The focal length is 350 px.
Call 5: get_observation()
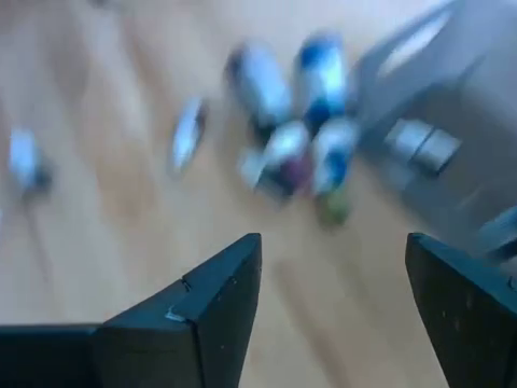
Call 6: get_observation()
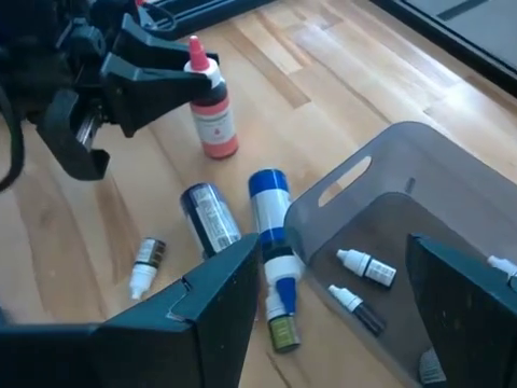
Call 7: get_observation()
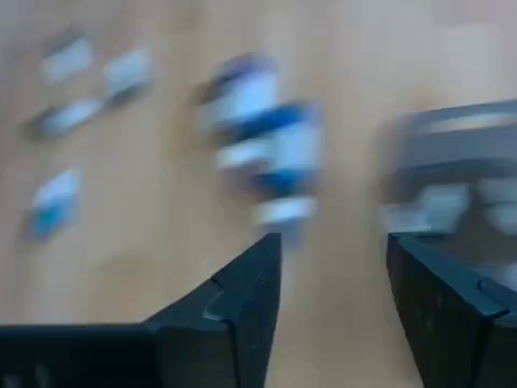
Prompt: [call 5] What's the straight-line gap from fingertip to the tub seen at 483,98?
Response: 24.9 centimeters

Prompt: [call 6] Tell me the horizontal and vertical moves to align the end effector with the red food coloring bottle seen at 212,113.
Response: 9.4 centimeters to the left / 1.4 centimeters up

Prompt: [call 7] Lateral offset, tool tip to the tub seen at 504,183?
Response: 15.5 centimeters to the right

